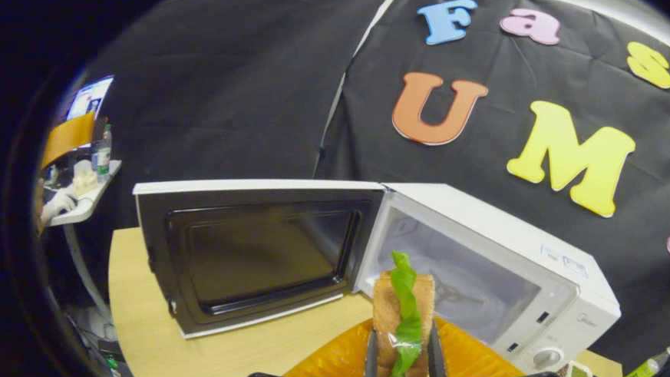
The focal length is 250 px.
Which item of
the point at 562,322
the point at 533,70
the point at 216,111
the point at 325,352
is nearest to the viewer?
the point at 325,352

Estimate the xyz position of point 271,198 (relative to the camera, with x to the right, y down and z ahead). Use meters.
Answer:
(-0.082, 0.012, 0.307)

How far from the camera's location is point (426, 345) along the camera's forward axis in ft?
0.295

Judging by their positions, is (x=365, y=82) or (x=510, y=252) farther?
(x=365, y=82)

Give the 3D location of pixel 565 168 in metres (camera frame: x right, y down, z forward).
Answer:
(0.612, -0.096, 0.450)

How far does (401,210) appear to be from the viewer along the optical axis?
1.418ft

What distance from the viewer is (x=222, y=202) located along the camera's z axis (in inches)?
10.57

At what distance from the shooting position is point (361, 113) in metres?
0.894

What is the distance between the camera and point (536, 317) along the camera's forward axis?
19.8 cm

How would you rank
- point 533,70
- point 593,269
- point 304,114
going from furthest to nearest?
1. point 304,114
2. point 533,70
3. point 593,269

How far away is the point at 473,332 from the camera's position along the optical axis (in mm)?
305

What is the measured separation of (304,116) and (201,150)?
1.561ft

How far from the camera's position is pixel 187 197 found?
0.240 meters

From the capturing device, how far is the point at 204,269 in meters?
0.275

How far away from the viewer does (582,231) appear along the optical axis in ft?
1.330

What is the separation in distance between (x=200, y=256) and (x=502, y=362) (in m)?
0.319

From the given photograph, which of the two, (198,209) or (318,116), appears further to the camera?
(318,116)

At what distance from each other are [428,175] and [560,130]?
0.458 meters

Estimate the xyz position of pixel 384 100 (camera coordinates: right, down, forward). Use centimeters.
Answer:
(16.0, -37.1, 83.6)

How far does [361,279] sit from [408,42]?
0.925 metres

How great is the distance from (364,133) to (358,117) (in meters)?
0.079

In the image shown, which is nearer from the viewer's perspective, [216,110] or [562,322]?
[562,322]

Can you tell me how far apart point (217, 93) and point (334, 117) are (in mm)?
522
